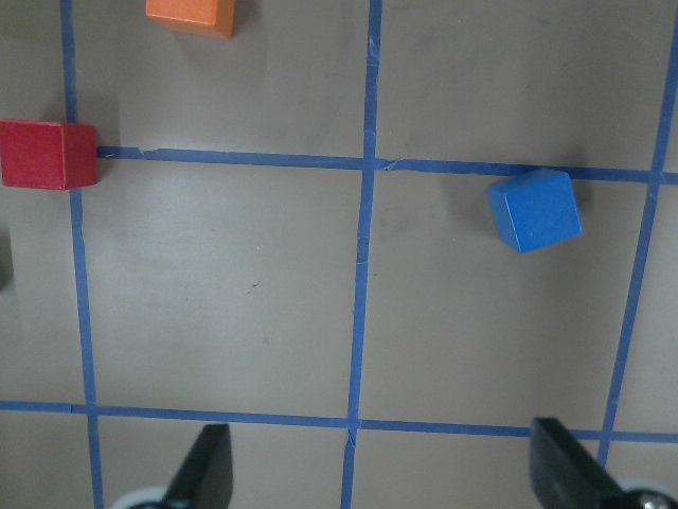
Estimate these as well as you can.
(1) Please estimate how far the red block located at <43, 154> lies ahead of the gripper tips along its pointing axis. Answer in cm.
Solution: 21.3 centimeters
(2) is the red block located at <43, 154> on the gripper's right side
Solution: no
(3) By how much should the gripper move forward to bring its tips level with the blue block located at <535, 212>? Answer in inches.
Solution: 8.4 inches
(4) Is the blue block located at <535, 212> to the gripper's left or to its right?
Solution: right
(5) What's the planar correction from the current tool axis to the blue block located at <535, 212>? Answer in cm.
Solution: right 13.1 centimeters and up 6.6 centimeters
